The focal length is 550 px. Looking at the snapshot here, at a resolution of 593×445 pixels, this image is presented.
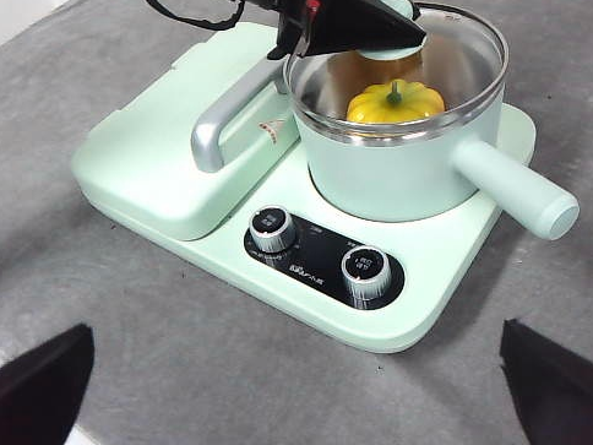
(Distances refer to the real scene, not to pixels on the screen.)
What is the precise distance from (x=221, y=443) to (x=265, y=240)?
146 mm

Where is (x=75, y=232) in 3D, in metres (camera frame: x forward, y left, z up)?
(0.565, 0.225, -0.010)

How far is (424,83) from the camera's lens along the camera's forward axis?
439 mm

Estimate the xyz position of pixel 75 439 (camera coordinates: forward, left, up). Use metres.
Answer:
(0.420, 0.165, -0.162)

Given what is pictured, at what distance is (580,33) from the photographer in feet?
1.99

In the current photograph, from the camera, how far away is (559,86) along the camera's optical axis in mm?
558

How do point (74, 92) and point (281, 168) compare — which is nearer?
point (281, 168)

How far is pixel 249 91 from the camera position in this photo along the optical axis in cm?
45.1

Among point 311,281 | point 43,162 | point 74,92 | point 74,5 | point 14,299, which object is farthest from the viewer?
point 74,5

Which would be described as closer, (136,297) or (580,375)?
(580,375)

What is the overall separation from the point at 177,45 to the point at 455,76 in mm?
472

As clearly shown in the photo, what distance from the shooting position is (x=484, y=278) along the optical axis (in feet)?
1.43

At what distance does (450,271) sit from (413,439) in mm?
114

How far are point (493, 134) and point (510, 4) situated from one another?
35.5cm

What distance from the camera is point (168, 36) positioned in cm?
79.0

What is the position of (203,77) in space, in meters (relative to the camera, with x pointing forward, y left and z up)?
(0.540, 0.091, 0.143)

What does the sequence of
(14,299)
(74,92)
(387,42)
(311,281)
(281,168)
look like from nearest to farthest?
(387,42), (311,281), (281,168), (14,299), (74,92)

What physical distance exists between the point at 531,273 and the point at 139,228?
326 mm

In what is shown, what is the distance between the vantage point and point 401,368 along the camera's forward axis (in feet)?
1.32

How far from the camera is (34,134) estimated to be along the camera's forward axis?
0.70m

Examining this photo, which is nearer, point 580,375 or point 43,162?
point 580,375

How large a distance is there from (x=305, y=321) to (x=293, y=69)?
0.19m

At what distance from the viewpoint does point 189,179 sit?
1.471ft
